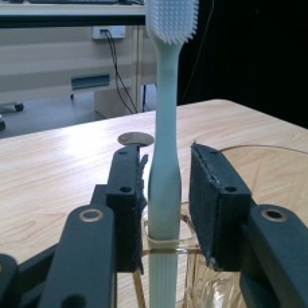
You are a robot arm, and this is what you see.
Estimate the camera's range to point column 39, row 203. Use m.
0.265 m
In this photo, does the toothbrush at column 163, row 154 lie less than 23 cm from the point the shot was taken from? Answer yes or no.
yes
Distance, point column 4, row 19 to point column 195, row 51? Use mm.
859 mm
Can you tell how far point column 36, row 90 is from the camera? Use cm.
140.4 cm
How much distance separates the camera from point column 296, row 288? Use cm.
5.2 cm
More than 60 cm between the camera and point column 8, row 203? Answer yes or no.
no
